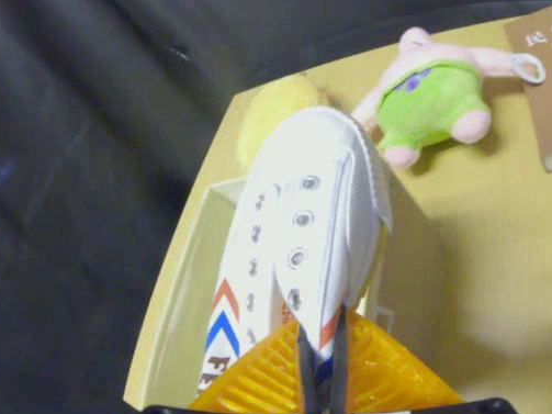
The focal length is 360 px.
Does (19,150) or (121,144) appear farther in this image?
(121,144)

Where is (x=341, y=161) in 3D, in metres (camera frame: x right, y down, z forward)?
(0.028, -0.022, 0.148)

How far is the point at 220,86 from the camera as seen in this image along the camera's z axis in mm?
981

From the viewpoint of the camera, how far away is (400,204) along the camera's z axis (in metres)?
0.242

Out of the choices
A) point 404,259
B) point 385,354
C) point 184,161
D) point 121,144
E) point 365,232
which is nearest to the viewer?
point 385,354

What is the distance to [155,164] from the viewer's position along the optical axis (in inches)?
36.08

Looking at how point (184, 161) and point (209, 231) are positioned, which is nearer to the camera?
point (209, 231)

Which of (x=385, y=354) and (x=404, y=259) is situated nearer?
(x=385, y=354)

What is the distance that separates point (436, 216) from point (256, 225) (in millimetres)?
274

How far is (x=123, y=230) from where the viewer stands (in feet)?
2.819

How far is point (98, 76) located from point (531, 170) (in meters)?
0.917

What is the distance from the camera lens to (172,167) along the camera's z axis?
0.958 m

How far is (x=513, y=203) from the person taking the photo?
0.317 m

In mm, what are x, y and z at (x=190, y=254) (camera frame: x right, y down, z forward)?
(-81, 51, 331)

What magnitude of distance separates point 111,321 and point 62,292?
0.157 meters

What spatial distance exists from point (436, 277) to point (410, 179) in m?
0.154

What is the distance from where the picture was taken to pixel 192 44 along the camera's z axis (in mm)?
855

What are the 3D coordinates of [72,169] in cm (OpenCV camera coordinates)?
(-48.7, -8.9, 75.7)

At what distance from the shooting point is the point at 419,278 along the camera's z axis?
0.872 feet

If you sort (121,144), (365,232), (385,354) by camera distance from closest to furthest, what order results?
(385,354)
(365,232)
(121,144)

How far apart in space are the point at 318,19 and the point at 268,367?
0.798 meters

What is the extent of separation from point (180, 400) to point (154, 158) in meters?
0.753

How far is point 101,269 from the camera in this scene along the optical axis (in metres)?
0.810
